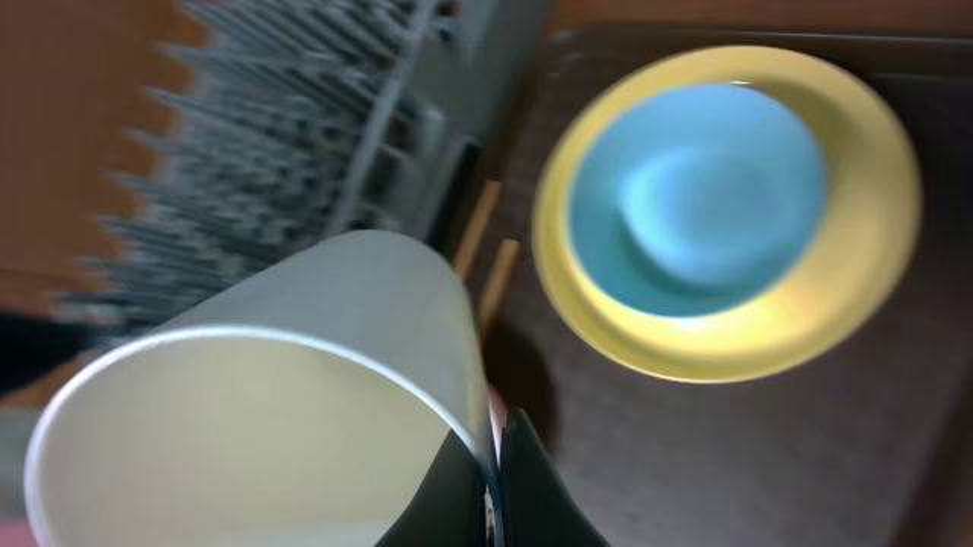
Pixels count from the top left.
What does the light blue bowl @ (701, 190) measure across (cm)? Format: JSON
Answer: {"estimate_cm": 12.4}
distance from camera to the light blue bowl @ (701, 190) (cm)? Format: JSON
Answer: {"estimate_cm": 27.6}
